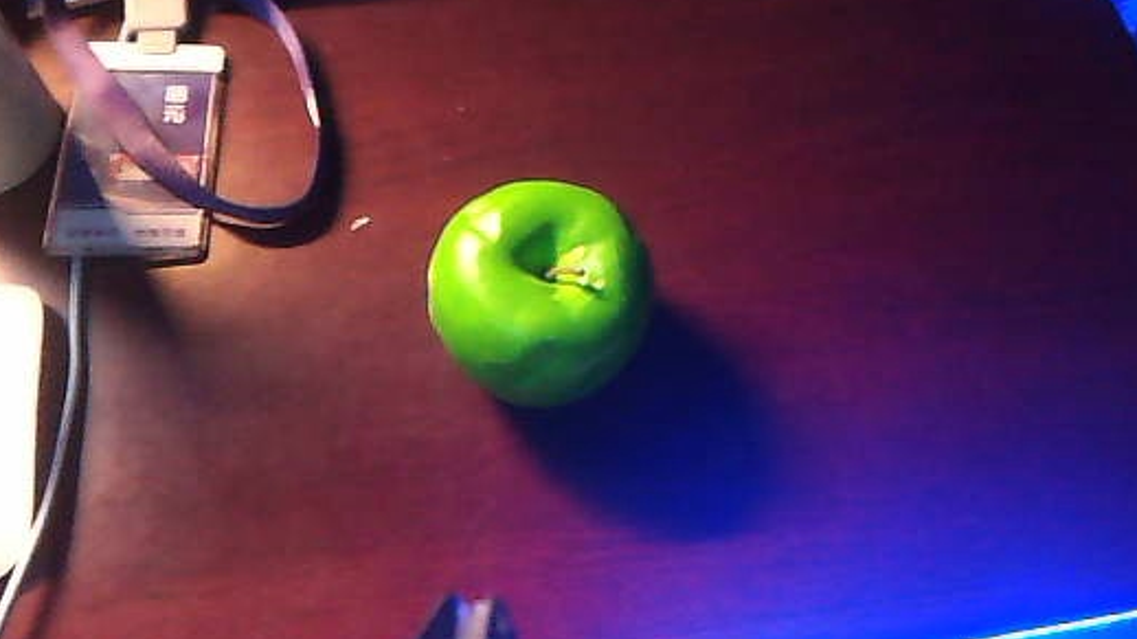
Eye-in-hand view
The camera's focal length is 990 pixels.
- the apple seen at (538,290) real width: 0.077 meters
